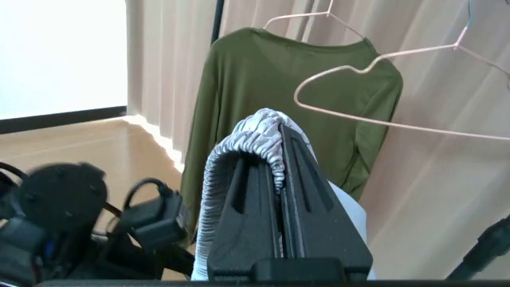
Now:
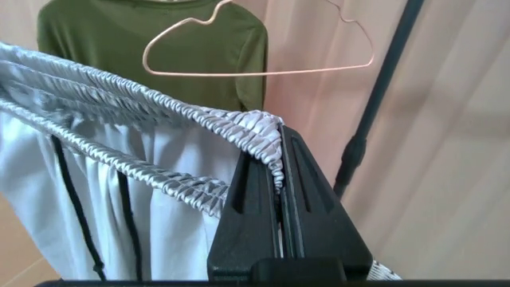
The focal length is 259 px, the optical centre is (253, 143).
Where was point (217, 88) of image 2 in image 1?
[336, 128]
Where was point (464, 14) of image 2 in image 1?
out of view
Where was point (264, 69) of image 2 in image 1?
[390, 118]
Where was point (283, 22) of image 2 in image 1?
[418, 75]
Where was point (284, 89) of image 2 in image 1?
[402, 143]
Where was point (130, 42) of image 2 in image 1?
[275, 75]
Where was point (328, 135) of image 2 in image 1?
[441, 199]
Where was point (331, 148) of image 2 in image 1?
[440, 214]
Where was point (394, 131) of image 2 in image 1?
out of view
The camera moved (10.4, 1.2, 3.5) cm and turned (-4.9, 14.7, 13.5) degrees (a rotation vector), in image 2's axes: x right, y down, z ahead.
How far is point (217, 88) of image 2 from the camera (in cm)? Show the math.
Same point in image 1: (336, 128)
Lens distortion: small
Corrected for the turn = (336, 128) rotated by (4.9, -14.7, -13.5) degrees = (260, 96)
Shift in x = 260 − 217 = 43 px
Pixels from centre = 260 − 253 = 7 px
Depth = (focal length × move right − pixels from centre × move ahead) / shift = (259 × 10.4 − 7 × 3.5) / 43 = (2693.6 − 24.5) / 43 = 2669.1 / 43 = 62.1 cm
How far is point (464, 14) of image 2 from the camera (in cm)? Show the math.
Same point in image 1: out of view, so can't triangulate
Depth by eye ≈ 52.5 cm
